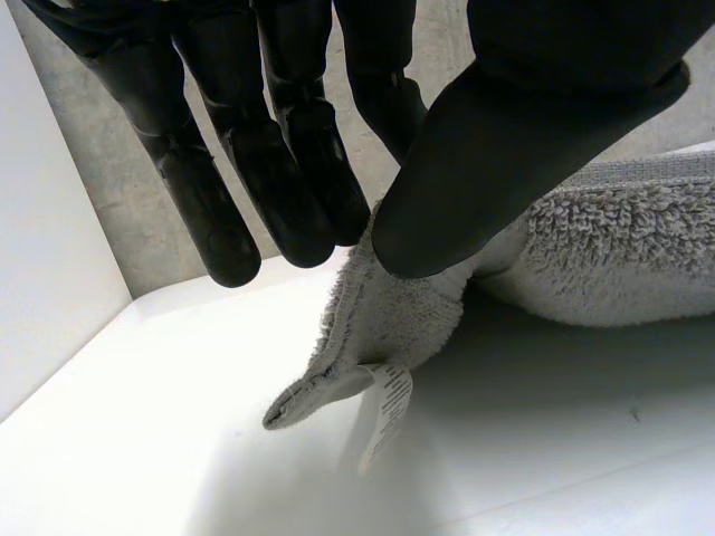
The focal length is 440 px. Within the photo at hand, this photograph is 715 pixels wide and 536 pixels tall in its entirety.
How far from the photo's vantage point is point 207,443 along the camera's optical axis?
0.28 metres

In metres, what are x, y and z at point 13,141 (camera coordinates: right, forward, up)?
(-0.383, 0.483, 0.145)

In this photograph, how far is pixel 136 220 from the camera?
63.7 cm

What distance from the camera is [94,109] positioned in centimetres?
59.1

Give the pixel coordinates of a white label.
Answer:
[390,405]

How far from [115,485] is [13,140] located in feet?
1.39

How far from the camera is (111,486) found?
0.876 feet

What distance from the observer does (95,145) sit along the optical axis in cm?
60.3

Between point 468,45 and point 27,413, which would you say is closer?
point 27,413

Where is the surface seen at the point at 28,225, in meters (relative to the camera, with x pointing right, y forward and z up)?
(-0.355, 0.467, 0.050)

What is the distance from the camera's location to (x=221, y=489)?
0.25 meters

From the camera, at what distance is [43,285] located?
0.46m

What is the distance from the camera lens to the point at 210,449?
28.0 cm

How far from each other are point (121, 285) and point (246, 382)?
38.8 cm

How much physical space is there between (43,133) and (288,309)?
0.40 metres

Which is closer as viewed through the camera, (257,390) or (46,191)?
(257,390)

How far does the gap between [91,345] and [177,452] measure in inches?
10.65
